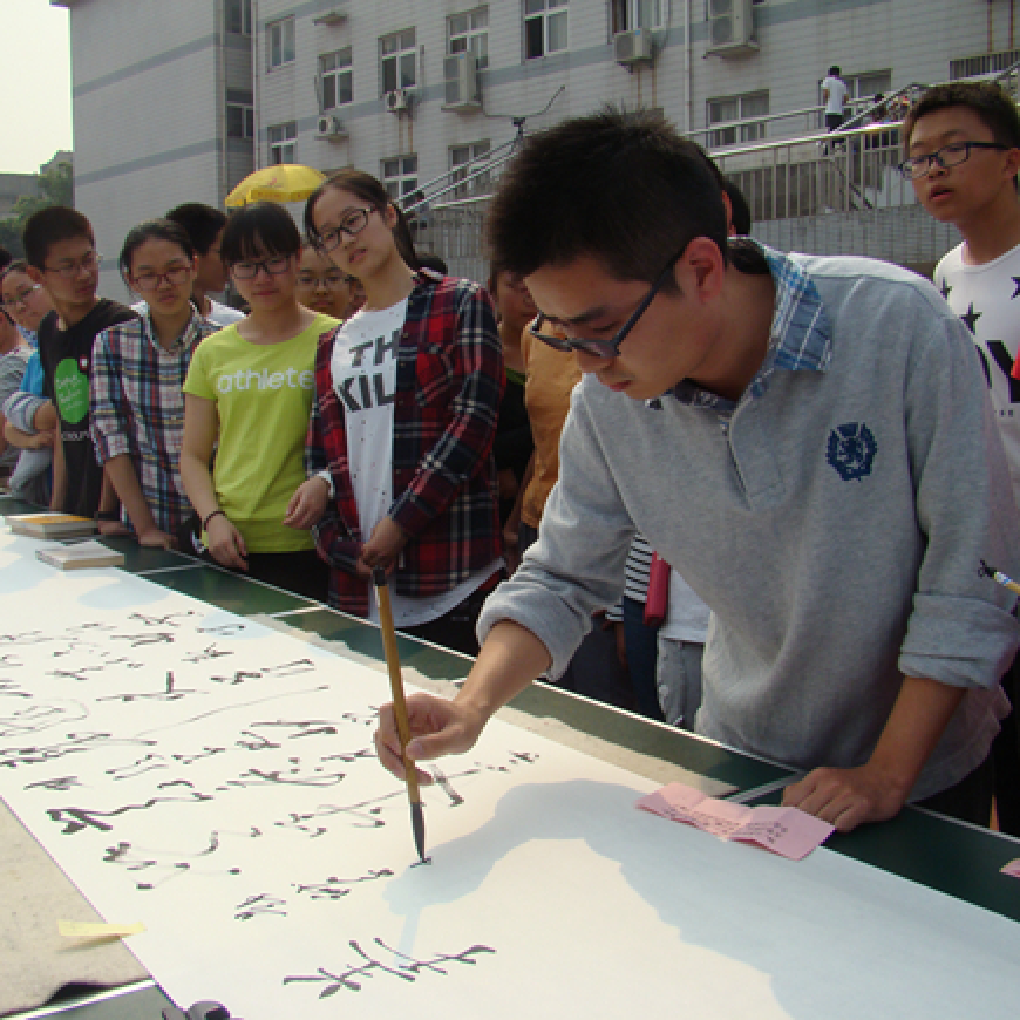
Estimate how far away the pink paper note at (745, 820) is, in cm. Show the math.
Edges: (652, 792), (823, 842)
Real size ≈ 17.4 cm
Size in pixels = √((823 − 652)² + (842 − 792)²) = 178 px
Focal length ≈ 1070 px
Distance = focal length × real size / size in pixels = 1070 × 17.4 / 178 = 104.6 cm
